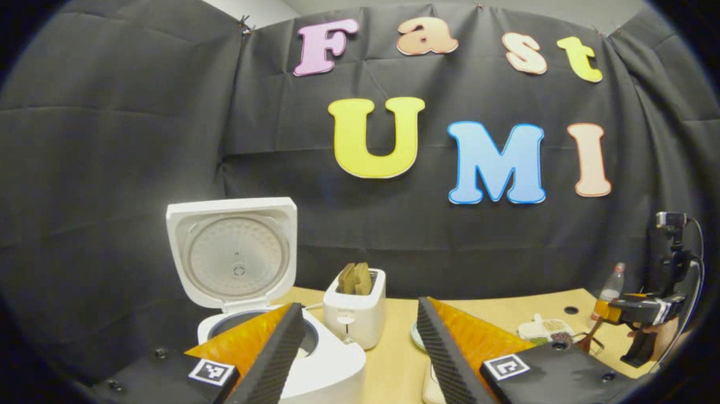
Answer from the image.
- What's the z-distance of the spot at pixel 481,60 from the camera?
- 0.789 metres
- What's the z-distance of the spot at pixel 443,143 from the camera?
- 0.882 metres
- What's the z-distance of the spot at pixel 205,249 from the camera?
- 0.422 metres
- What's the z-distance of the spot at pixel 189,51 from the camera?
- 0.771 metres
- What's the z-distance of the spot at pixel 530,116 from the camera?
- 0.763 metres
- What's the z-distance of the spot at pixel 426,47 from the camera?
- 0.869 metres
